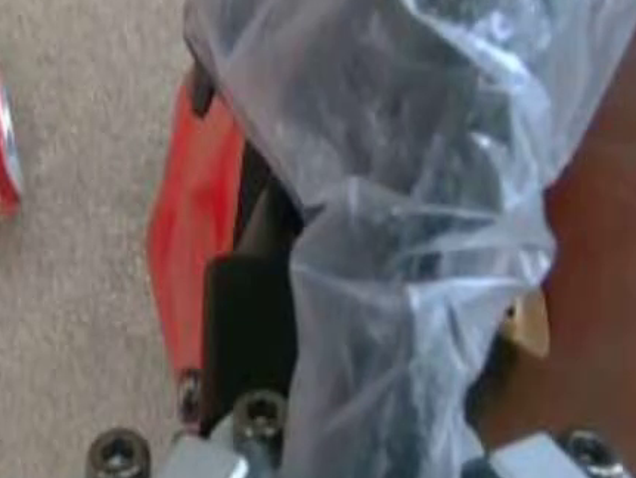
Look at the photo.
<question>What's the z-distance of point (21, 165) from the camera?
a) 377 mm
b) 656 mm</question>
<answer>a)</answer>
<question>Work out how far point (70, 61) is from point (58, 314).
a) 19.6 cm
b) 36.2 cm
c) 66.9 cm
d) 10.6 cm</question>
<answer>d)</answer>
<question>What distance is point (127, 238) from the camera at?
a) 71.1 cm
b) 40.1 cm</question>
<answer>b)</answer>
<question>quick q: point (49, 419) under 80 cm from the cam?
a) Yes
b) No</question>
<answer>a)</answer>
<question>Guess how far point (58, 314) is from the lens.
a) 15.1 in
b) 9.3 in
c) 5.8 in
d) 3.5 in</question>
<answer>a)</answer>
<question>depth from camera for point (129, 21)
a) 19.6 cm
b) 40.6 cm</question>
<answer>b)</answer>
